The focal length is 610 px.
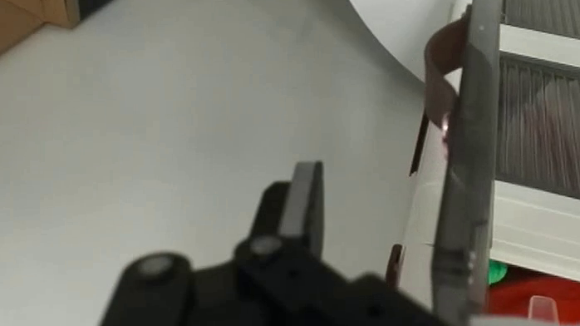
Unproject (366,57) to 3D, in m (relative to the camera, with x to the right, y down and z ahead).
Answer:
(0.149, -0.204, 1.161)

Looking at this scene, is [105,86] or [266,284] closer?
[266,284]

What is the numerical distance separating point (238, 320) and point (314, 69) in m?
1.031

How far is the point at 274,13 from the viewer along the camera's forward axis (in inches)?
50.40

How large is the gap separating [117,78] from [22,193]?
0.932 feet

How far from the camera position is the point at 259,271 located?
0.113 metres

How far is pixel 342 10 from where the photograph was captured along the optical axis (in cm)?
130.5

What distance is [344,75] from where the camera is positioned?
111.4cm

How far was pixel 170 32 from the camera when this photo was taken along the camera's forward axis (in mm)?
1207

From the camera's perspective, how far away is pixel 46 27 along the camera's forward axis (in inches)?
47.40

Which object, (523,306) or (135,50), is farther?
(135,50)

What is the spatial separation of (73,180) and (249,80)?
1.127 ft

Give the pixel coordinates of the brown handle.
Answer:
[439, 58]

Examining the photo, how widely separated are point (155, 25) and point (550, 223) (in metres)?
0.998

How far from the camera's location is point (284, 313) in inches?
4.07

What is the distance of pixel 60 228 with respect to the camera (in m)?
0.833

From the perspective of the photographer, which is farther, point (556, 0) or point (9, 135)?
point (9, 135)

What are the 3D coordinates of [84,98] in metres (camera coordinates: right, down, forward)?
(-0.329, -0.107, 1.042)
